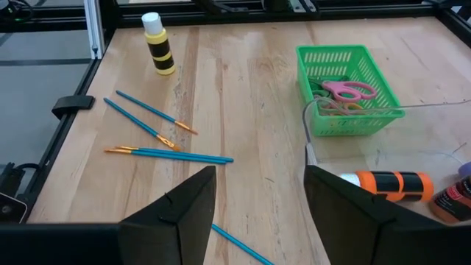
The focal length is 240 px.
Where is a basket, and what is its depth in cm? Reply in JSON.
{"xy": [327, 62], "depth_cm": 39.6}
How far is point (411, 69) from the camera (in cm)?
43.0
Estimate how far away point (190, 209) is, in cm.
6.7
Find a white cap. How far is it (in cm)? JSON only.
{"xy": [151, 18], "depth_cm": 35.6}
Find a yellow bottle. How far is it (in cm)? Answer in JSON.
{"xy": [156, 32], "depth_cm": 36.7}
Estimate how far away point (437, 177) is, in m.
0.301
